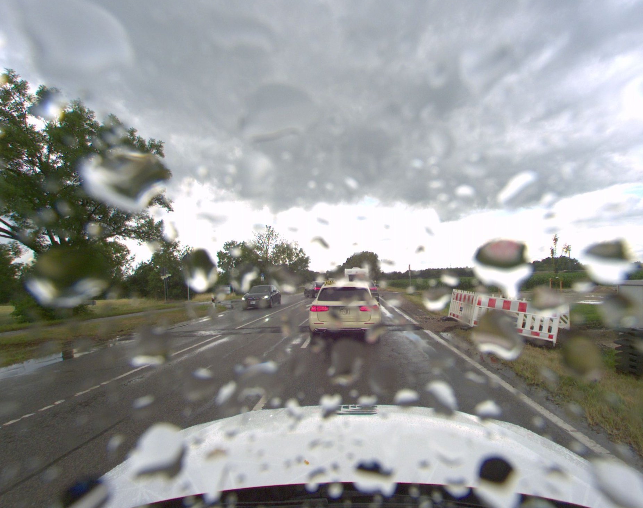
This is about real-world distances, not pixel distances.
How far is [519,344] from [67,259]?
75.1ft

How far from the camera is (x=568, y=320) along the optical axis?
13.0 m

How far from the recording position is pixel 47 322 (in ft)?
59.4

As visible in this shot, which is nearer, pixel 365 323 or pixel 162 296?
pixel 365 323

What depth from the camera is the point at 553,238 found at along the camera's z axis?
629 inches

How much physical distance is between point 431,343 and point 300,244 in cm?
7223

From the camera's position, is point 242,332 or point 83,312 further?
point 83,312

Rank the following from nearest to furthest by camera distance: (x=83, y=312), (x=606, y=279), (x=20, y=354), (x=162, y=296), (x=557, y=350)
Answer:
(x=557, y=350), (x=20, y=354), (x=83, y=312), (x=606, y=279), (x=162, y=296)

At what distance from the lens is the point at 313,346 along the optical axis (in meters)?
7.62

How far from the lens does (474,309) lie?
11.5 m

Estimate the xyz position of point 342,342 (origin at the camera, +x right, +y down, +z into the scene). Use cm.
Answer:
(50, 202, 764)

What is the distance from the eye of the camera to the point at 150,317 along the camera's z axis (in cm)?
1856

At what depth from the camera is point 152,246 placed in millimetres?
26992

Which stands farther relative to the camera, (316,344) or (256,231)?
(256,231)

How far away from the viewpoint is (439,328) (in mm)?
9984

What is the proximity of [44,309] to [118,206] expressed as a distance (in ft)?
25.9

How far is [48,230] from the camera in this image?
758 inches

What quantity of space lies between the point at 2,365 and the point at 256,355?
18.4ft

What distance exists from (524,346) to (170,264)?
6224 cm

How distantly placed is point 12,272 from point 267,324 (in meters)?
72.8

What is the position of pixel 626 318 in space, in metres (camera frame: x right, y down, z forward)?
(10.03, 2.07, 10.23)

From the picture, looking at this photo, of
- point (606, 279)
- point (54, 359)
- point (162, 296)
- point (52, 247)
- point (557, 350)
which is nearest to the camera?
point (557, 350)

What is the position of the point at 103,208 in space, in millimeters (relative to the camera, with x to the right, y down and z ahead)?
(-14284, -2853, 23594)
